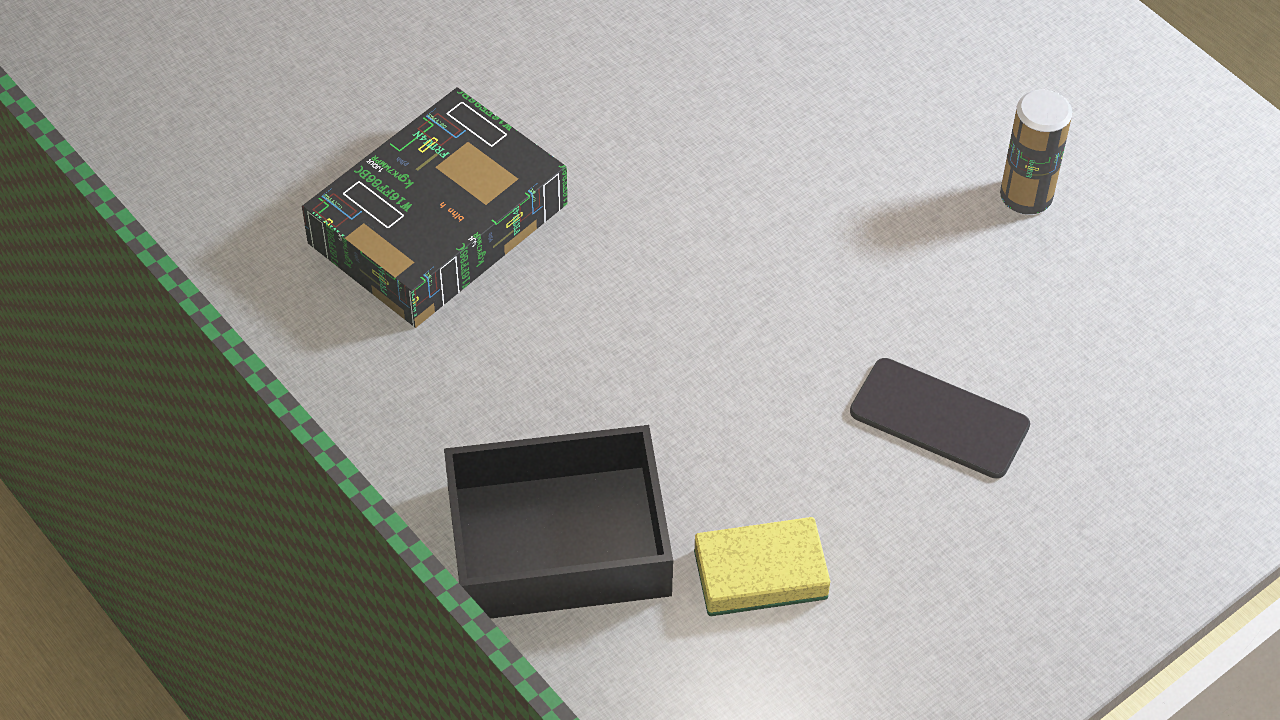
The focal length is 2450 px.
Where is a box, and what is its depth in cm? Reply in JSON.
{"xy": [435, 206], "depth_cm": 235.8}
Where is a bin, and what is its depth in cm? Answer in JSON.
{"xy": [559, 521], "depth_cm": 221.7}
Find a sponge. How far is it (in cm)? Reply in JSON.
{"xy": [761, 566], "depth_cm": 216.1}
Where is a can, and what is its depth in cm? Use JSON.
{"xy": [1035, 151], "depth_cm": 235.2}
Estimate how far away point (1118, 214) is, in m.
2.44
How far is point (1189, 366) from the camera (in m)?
2.33
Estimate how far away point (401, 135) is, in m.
2.41
